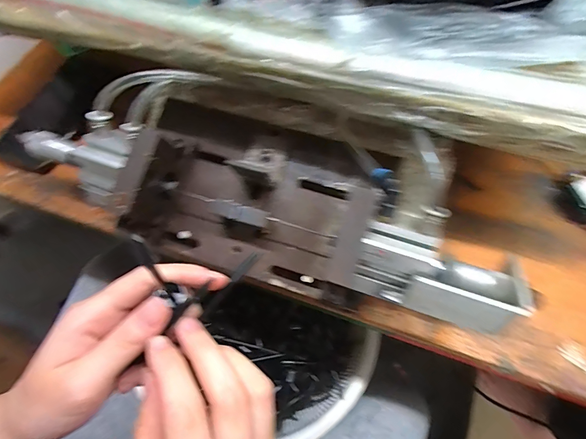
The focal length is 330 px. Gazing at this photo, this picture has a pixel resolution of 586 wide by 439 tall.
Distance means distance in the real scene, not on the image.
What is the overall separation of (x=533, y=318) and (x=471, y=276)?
109mm

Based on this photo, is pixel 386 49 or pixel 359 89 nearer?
pixel 386 49

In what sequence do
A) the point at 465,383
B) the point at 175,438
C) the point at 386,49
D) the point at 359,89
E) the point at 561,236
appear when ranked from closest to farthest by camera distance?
the point at 175,438, the point at 386,49, the point at 359,89, the point at 561,236, the point at 465,383

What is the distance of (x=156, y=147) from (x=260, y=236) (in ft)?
0.381

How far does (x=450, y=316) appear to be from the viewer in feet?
0.798

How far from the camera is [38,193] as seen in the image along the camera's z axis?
1.187ft

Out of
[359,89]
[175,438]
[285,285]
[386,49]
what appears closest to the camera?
[175,438]

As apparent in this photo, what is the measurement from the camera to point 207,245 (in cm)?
31.1

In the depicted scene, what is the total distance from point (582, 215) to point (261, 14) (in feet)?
1.205

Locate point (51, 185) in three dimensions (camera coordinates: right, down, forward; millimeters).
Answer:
(-264, -37, 364)

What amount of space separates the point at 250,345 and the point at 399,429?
0.740ft

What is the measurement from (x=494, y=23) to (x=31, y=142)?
37.5 centimetres

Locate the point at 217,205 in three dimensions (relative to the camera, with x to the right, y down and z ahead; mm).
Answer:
(-65, -12, 286)

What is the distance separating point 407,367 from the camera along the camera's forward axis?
87.0 centimetres

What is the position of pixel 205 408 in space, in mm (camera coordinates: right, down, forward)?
(-39, 85, 150)

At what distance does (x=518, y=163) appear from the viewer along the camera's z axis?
0.367 metres

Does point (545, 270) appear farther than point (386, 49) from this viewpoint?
Yes

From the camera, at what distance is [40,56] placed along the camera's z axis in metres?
0.428

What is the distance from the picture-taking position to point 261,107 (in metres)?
0.344

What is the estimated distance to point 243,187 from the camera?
323 millimetres

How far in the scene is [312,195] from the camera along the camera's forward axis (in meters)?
0.308

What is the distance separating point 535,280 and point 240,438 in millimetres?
306

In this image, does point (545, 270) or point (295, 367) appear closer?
point (545, 270)
